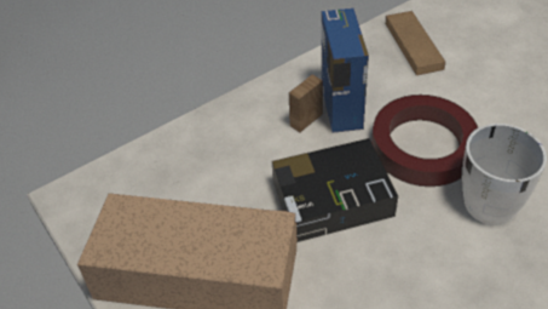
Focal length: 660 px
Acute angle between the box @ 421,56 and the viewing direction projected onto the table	11°
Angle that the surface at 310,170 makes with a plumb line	90°
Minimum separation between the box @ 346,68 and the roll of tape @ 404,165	0.011 meters
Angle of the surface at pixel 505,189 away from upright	2°
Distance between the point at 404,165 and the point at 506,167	0.099 meters
